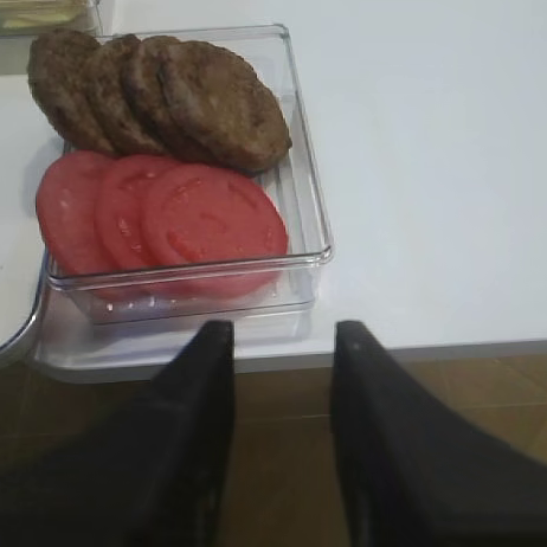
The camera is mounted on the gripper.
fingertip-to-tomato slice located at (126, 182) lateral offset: left: 3.2 inches
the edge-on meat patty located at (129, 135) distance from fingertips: 8.9 inches
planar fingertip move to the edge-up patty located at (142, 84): left: 3.1 inches and up: 1.3 inches
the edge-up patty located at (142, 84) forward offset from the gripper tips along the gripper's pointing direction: 9.0 inches
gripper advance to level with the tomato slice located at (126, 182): 7.4 inches
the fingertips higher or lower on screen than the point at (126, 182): lower
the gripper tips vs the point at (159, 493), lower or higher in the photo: higher
